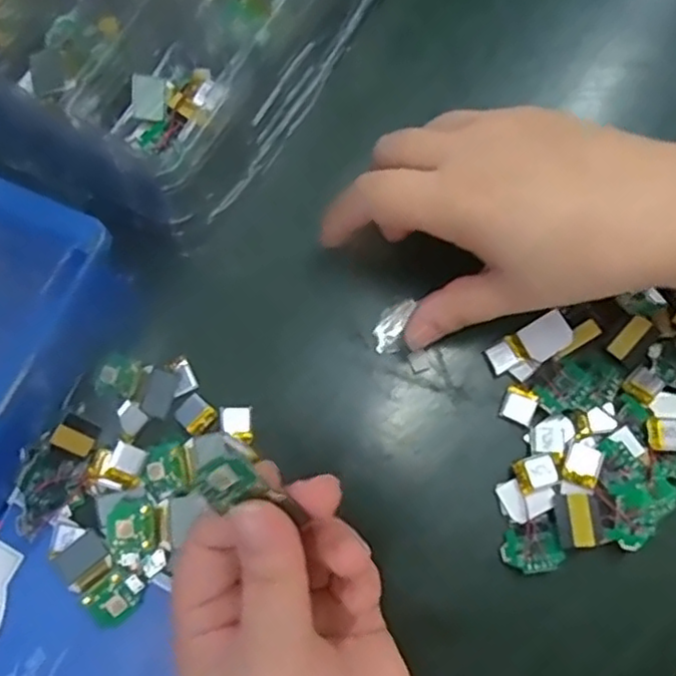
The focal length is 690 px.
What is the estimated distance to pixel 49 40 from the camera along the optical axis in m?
0.314

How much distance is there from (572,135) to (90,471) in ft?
0.783

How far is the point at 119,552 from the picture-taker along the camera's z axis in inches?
11.18

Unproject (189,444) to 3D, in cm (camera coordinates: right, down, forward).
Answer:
(-6.5, 4.7, 30.1)

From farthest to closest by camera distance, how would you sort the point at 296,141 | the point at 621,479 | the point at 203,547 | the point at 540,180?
the point at 296,141 → the point at 621,479 → the point at 540,180 → the point at 203,547

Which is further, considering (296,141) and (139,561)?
(296,141)

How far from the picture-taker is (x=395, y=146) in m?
0.298

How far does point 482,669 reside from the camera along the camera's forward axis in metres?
0.295

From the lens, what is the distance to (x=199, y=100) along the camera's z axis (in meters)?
0.299

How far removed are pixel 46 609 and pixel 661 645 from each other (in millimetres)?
262

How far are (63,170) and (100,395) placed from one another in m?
0.104

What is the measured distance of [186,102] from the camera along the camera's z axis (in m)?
0.300

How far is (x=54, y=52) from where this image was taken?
0.312 m

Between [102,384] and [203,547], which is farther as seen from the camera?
[102,384]

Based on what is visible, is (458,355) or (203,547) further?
(458,355)

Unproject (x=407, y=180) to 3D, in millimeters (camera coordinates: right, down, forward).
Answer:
(29, -65, 282)

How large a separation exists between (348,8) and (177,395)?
20.1 centimetres

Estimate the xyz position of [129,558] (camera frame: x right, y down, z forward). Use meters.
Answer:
(-0.086, 0.091, 0.285)

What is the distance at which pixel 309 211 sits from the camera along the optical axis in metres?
0.355

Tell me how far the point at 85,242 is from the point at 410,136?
14.2cm

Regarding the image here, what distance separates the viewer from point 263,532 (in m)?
0.213

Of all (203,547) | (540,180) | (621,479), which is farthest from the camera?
(621,479)

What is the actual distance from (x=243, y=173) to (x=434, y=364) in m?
0.124
